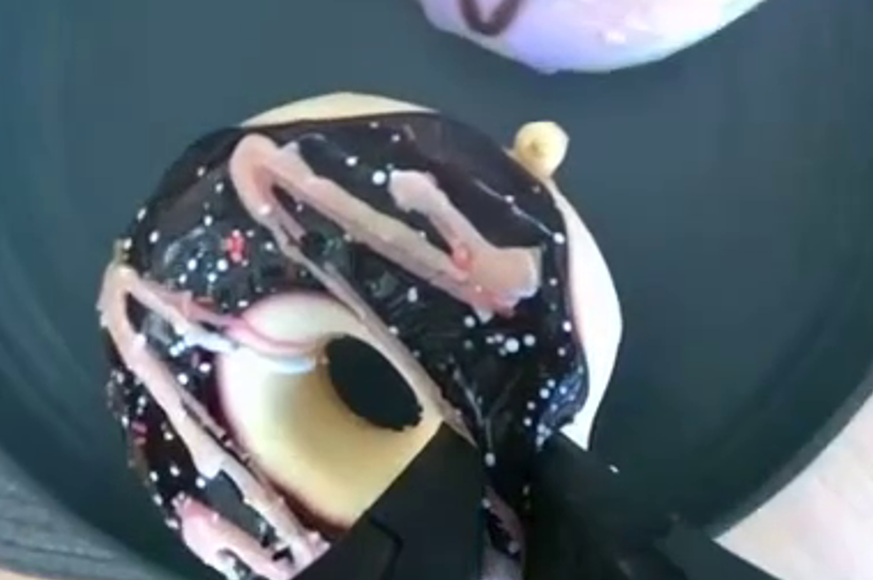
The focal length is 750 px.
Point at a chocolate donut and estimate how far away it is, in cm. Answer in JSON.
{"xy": [346, 222], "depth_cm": 9.1}
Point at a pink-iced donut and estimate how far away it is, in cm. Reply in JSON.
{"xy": [572, 3], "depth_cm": 10.7}
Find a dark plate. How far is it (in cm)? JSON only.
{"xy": [49, 56], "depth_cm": 14.6}
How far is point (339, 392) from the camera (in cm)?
11.5
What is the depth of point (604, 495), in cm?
7.9
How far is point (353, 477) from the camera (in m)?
0.104
